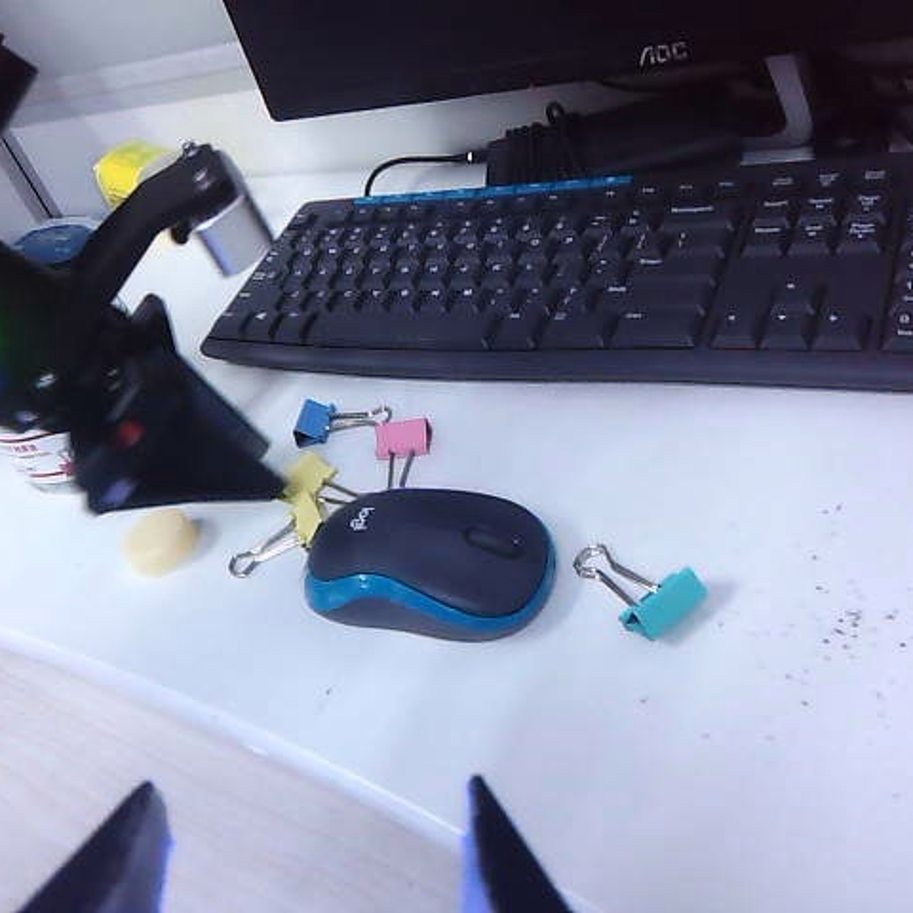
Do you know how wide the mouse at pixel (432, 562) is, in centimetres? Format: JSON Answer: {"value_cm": 5.4}
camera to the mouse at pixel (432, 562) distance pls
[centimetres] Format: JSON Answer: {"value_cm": 30.5}
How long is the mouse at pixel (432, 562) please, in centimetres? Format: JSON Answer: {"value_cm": 9.5}
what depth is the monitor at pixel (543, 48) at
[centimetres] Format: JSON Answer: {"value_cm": 45.3}
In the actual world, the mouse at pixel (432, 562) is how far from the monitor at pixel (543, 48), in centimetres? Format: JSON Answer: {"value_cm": 29.7}
